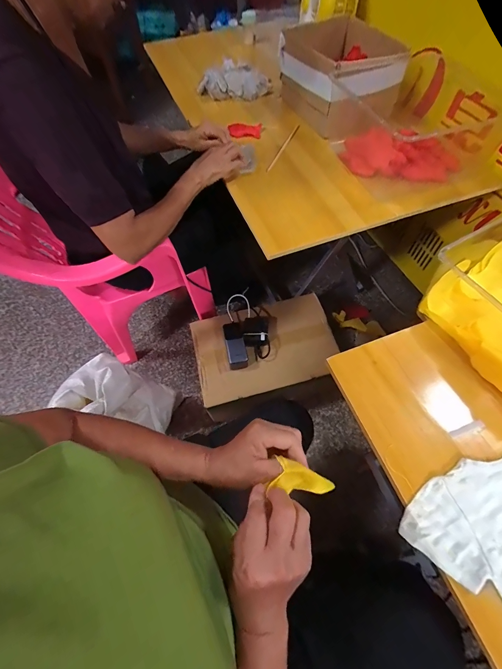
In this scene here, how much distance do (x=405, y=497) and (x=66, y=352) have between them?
1.142 m

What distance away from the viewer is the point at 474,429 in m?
0.452

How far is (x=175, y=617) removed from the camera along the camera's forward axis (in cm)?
21.9

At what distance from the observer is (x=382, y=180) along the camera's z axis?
2.386ft

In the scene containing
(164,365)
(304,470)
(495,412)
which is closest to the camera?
(304,470)

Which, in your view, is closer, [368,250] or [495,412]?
[495,412]

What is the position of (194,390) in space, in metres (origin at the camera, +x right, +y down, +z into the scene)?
(-0.195, 0.194, 1.016)

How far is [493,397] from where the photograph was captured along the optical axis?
487 mm

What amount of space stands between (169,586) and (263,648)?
4.95 inches

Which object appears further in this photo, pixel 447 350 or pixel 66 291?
pixel 66 291

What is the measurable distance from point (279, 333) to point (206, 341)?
0.719ft

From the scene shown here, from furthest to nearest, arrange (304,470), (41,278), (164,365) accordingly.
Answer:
(164,365) → (41,278) → (304,470)

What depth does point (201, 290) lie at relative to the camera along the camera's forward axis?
0.963 m

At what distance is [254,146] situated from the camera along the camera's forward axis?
29.83 inches

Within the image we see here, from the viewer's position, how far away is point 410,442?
45.0cm

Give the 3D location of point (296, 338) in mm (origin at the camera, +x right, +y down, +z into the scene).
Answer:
(135, 12, 880)

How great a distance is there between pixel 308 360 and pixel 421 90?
815 millimetres

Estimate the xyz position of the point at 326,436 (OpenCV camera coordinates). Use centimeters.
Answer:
(23.7, 31.9, 92.5)

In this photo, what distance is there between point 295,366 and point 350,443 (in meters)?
0.300

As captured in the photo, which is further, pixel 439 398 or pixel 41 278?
pixel 41 278

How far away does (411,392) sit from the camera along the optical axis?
48.9 cm

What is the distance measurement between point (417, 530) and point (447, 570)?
0.156 feet

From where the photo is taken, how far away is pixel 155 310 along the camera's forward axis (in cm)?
117.5
